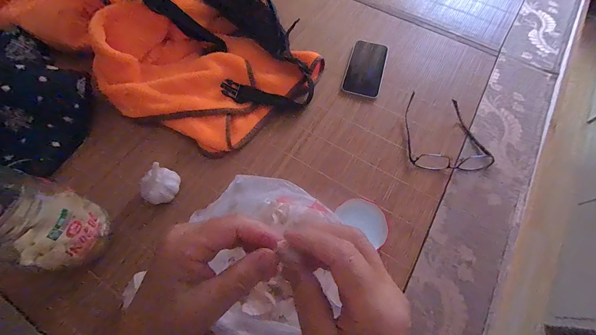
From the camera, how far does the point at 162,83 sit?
1.542ft

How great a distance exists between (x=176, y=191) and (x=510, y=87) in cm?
64.8

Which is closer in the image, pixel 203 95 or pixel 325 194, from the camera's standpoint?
pixel 325 194

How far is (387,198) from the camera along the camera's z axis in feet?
1.421

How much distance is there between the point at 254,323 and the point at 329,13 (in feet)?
2.114

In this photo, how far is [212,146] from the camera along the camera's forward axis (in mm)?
463

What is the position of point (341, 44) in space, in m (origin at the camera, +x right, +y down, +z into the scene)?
(0.093, -0.264, 0.586)

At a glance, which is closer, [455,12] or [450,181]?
[450,181]

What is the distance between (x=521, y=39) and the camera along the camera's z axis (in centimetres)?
60.4

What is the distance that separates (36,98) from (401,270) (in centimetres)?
63.0

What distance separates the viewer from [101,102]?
48.0cm

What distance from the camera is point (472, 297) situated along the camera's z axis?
1.209ft

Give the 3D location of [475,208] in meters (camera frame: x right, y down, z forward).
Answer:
(0.278, 0.064, 0.427)

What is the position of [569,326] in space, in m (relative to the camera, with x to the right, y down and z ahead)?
(0.722, 0.423, 0.726)

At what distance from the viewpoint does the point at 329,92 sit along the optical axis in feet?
1.714

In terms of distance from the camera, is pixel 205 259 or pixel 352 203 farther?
pixel 352 203

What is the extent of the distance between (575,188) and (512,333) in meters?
0.556

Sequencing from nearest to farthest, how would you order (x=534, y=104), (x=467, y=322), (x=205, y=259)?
(x=205, y=259)
(x=467, y=322)
(x=534, y=104)

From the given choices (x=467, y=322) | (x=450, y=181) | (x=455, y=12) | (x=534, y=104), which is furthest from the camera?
(x=455, y=12)

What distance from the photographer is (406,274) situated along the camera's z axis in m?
0.381

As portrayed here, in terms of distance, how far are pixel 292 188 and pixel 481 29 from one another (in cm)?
60.6

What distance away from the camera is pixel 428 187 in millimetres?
443

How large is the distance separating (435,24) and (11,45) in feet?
2.890
